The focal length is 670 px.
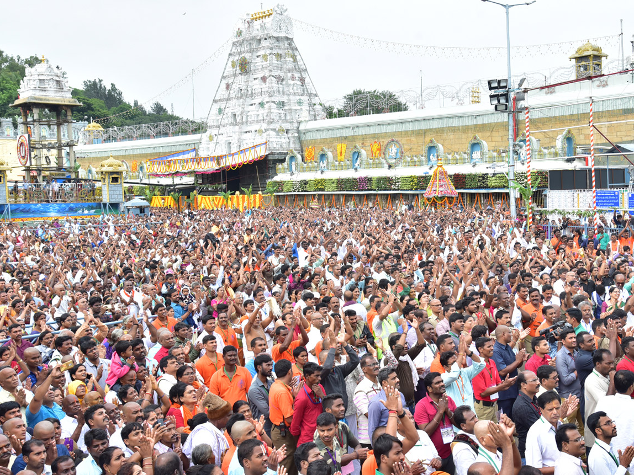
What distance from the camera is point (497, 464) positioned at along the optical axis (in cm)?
456

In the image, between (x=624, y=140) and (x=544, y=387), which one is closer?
(x=544, y=387)

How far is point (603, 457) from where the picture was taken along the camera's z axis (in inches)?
180

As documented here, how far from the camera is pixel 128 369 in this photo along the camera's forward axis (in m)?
6.44

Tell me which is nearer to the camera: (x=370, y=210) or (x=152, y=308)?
(x=152, y=308)

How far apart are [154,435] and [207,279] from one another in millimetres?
6540

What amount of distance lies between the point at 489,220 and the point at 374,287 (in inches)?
514

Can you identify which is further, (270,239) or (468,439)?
(270,239)

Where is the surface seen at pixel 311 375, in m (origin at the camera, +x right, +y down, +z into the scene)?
(-0.04, 1.13, 5.48)

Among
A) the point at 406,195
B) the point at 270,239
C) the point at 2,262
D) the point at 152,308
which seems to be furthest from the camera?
the point at 406,195

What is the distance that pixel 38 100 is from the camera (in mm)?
46901

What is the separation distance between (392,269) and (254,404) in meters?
5.29

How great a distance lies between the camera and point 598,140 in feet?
112

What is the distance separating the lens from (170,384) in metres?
6.01

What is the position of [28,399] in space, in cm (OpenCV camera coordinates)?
(-257, 144, 596)

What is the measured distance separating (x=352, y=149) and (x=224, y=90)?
44.4 feet

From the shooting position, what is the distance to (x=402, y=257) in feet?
44.3

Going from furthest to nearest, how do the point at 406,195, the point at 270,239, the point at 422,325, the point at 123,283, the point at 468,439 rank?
the point at 406,195 > the point at 270,239 > the point at 123,283 > the point at 422,325 > the point at 468,439

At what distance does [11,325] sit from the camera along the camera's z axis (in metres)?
7.24

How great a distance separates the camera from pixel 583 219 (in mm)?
19964

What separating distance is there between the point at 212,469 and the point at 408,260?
879 centimetres

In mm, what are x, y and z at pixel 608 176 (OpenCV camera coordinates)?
(11727, -2464, 26932)

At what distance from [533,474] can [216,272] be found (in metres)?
8.15
